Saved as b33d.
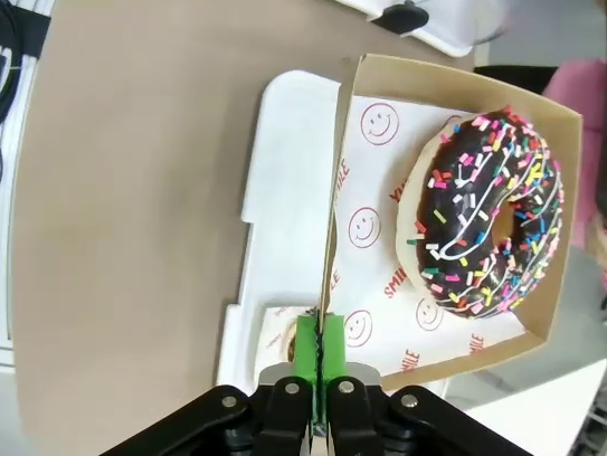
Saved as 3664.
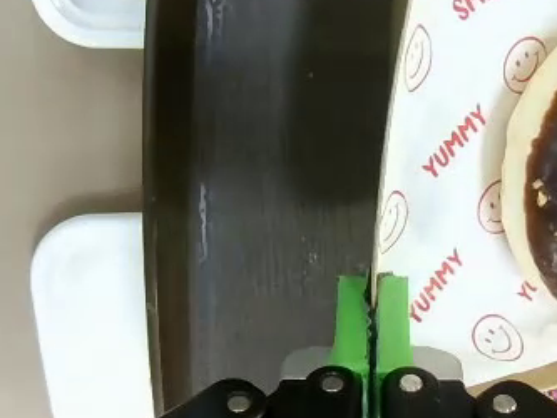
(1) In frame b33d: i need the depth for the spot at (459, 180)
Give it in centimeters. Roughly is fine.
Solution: 15
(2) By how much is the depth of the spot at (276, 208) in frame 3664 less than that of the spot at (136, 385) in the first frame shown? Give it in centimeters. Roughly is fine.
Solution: 22
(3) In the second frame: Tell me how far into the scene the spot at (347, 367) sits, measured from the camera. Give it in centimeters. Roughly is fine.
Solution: 12
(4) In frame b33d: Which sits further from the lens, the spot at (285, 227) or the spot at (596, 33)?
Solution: spot at (596, 33)
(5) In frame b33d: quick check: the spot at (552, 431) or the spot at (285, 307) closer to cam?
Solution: spot at (285, 307)
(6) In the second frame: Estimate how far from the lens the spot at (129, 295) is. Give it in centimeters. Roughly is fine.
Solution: 42
